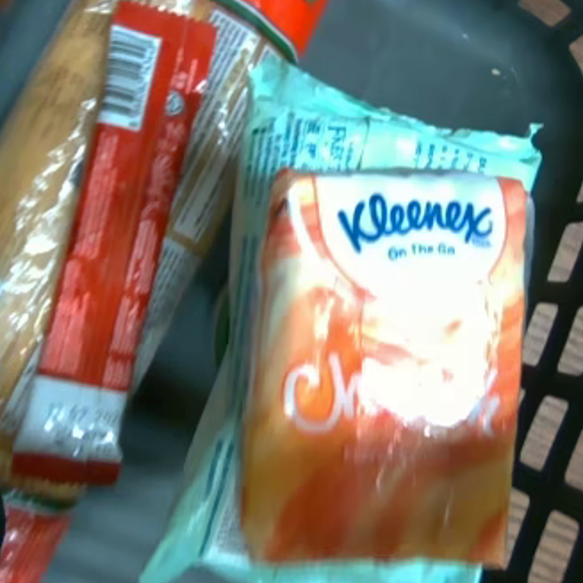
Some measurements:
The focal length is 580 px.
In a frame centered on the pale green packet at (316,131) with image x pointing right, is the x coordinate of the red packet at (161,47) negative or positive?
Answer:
negative
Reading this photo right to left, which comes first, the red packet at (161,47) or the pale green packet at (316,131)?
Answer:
the pale green packet
